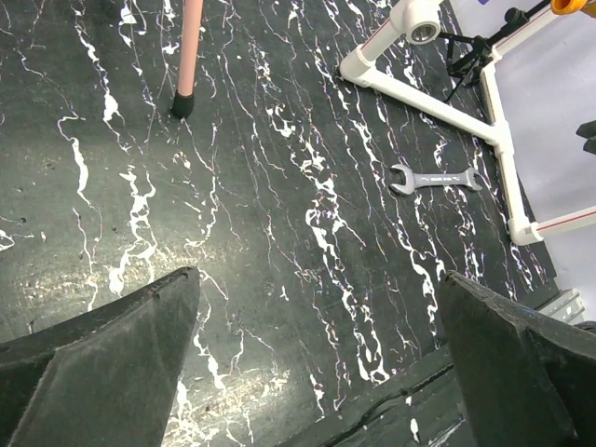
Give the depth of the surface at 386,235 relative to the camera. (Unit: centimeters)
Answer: around 52.9 centimeters
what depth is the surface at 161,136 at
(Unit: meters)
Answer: around 0.403 meters
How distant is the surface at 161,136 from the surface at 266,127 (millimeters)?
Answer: around 124 millimeters
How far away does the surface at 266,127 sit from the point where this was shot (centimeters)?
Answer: around 47.5 centimeters
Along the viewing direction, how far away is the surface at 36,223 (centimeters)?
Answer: around 32.6 centimeters
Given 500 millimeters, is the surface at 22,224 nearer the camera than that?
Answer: yes
